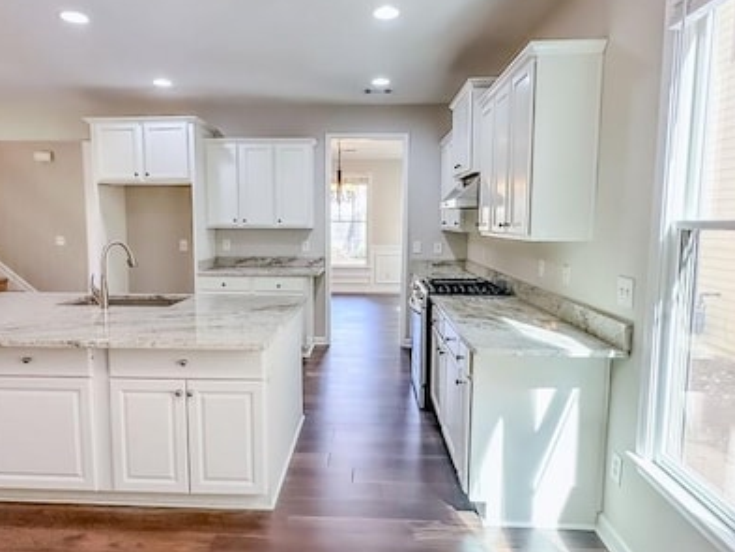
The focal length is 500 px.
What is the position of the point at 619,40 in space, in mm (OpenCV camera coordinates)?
(1105, -1038, 2257)

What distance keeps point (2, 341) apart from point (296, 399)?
1.72 meters

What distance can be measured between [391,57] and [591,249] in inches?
88.3

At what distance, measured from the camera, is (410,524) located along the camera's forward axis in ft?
7.89

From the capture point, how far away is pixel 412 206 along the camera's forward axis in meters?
5.53

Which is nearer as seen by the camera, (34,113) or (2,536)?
(2,536)

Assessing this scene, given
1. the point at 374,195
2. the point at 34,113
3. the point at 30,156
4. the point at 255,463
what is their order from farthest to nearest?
1. the point at 374,195
2. the point at 30,156
3. the point at 34,113
4. the point at 255,463

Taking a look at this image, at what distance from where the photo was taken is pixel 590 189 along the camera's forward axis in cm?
249

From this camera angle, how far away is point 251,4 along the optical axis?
292 centimetres

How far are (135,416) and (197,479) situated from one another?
432 millimetres

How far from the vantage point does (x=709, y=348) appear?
180 centimetres

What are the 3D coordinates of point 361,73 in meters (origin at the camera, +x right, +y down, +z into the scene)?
(-0.06, -1.73, 4.30)

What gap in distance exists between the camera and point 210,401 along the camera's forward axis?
238cm

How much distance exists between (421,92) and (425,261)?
178cm

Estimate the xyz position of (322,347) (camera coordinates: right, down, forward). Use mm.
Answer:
(-522, 803, 5679)

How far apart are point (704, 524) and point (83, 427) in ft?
8.41

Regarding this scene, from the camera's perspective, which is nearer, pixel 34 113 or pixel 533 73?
pixel 533 73

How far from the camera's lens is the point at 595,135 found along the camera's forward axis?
2450 millimetres

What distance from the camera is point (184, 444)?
2413mm

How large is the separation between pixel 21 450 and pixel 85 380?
0.50 metres

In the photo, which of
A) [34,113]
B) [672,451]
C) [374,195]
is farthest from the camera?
[374,195]

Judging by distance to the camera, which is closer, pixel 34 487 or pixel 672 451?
pixel 672 451

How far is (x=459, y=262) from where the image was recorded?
5636mm
